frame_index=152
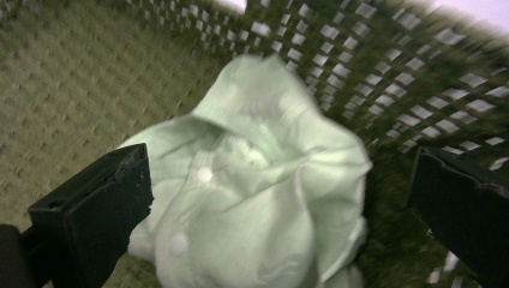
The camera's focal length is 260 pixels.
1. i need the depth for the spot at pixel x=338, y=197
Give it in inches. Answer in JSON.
{"result_in": 5.1}
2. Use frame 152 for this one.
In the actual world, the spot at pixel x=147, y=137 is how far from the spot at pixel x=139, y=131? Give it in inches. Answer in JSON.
{"result_in": 1.7}
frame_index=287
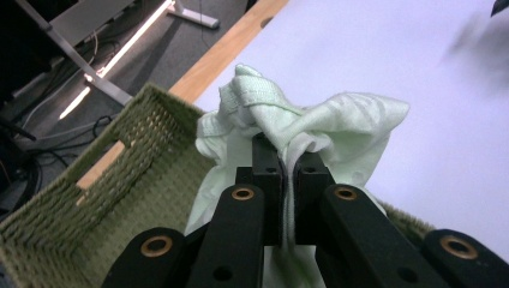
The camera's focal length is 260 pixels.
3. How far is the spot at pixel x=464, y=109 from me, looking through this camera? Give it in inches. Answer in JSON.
{"result_in": 15.1}
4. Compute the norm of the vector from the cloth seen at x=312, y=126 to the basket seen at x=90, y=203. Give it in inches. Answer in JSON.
{"result_in": 15.2}
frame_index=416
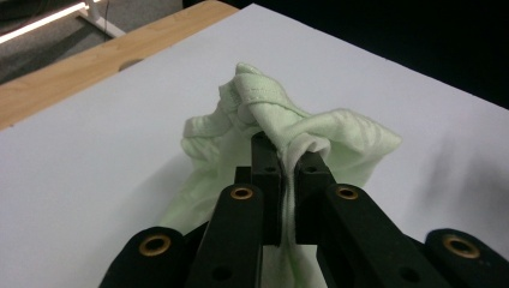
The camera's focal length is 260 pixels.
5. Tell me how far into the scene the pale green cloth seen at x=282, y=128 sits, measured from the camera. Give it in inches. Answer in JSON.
{"result_in": 3.9}
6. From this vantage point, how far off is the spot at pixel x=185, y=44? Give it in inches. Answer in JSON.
{"result_in": 14.5}
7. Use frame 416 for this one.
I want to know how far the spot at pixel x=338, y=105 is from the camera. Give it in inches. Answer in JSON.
{"result_in": 12.6}
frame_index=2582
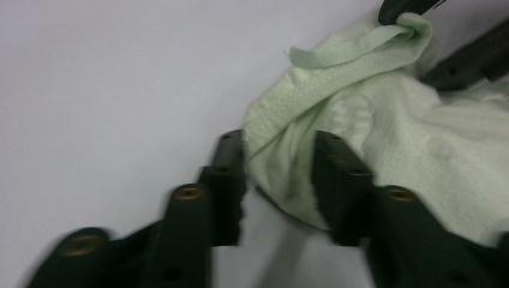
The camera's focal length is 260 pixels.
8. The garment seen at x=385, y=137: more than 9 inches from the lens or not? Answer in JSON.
{"result": false}
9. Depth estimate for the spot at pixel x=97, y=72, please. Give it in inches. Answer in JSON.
{"result_in": 6.6}
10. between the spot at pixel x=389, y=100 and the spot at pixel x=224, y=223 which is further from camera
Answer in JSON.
{"result": "spot at pixel x=389, y=100"}
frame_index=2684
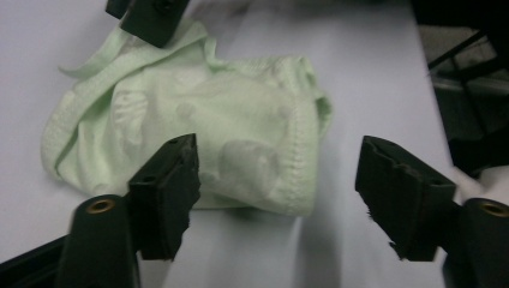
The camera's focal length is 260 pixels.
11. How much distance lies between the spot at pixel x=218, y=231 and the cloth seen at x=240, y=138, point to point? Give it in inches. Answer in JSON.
{"result_in": 1.7}
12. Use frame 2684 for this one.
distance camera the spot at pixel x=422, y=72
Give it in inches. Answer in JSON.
{"result_in": 7.2}
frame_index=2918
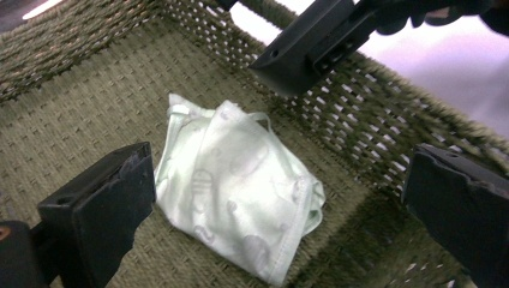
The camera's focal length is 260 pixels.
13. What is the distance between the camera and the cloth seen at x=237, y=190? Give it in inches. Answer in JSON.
{"result_in": 8.1}
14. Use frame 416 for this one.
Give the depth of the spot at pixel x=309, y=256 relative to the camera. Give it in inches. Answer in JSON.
{"result_in": 3.4}
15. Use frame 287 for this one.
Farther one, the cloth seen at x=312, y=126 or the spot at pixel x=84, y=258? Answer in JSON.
{"result": "spot at pixel x=84, y=258"}
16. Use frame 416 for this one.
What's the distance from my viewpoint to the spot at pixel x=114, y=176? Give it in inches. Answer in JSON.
{"result_in": 8.9}
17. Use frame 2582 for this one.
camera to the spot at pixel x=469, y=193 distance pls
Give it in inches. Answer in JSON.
{"result_in": 3.2}
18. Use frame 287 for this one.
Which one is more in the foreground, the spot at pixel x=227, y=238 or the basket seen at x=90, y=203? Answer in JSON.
{"result": "spot at pixel x=227, y=238"}
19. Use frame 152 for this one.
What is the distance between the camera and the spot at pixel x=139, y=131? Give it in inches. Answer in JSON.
{"result_in": 8.1}
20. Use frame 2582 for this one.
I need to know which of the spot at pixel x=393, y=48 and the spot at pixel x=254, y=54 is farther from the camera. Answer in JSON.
{"result": "spot at pixel x=254, y=54"}
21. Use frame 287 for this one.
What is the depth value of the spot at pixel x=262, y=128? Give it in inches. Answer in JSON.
{"result_in": 4.0}
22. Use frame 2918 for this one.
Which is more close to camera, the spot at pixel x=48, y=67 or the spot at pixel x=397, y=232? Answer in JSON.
{"result": "spot at pixel x=397, y=232"}
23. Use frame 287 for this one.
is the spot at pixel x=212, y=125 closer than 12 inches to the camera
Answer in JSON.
{"result": true}
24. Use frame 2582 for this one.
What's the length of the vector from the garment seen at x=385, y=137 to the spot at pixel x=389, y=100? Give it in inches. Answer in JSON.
{"result_in": 0.7}
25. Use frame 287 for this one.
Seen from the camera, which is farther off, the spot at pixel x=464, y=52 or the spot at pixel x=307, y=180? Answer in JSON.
{"result": "spot at pixel x=464, y=52"}
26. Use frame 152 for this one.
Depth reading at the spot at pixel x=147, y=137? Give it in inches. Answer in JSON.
{"result_in": 6.6}
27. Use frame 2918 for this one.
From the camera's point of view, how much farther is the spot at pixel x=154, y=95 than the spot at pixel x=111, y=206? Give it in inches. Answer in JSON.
{"result_in": 8.7}
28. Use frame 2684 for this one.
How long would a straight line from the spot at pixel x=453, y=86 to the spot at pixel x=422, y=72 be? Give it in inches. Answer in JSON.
{"result_in": 42.9}
